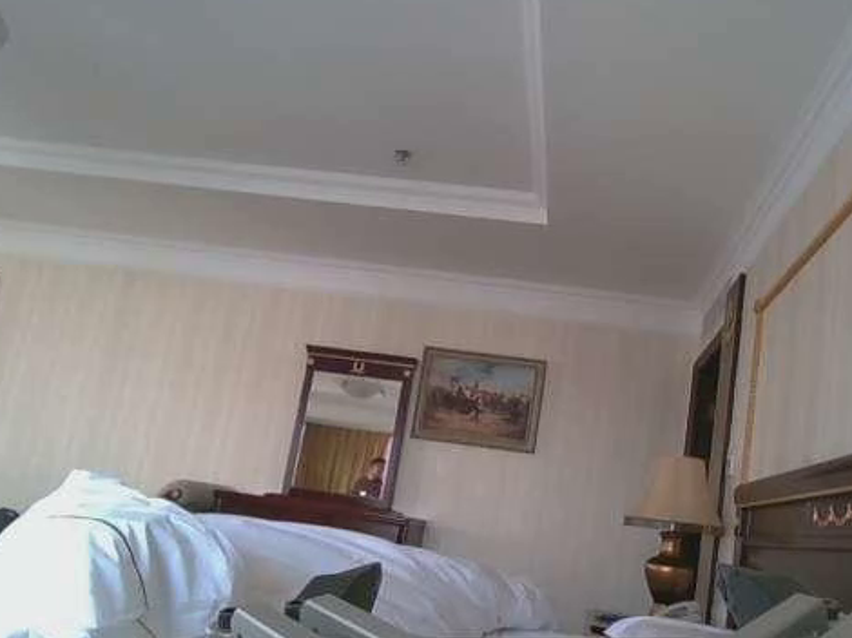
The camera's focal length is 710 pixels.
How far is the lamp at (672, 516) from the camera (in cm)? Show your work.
Actual span ≈ 53.4 cm
Edge pixels: (656, 464), (693, 585)
Span in pixels = √((693 − 656)² + (585 − 464)²) = 127 px
Distance = focal length × actual span ÷ span in pixels = 710 × 53.4 ÷ 127 = 298.5 cm
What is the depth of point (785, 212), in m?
2.766
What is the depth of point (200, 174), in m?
3.798
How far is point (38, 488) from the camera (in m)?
4.541
